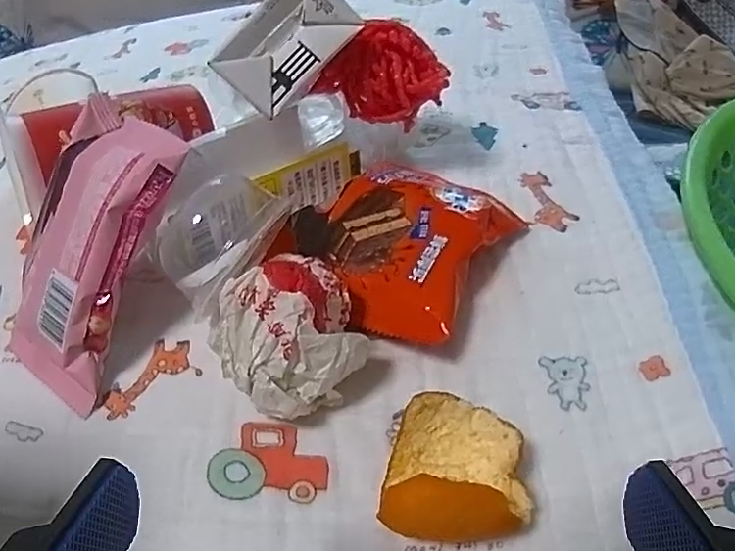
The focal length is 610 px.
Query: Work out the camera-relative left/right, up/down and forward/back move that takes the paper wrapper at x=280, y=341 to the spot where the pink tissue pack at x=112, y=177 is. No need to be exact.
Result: left: 76 mm, up: 63 mm, forward: 24 mm
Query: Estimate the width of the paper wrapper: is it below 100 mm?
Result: yes
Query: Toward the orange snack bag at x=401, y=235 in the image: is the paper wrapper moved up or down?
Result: up
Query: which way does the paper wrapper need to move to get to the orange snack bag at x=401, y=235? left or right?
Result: right
